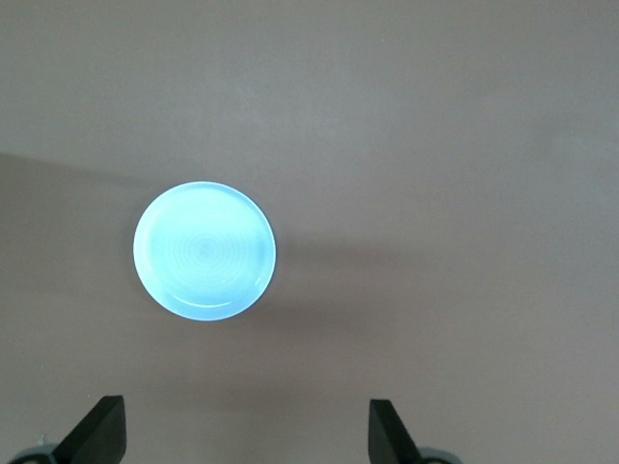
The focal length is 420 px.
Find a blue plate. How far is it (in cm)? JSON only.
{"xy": [205, 243], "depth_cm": 55.6}
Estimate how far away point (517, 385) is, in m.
0.606
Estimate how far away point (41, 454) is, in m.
0.109
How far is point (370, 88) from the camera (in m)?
0.519
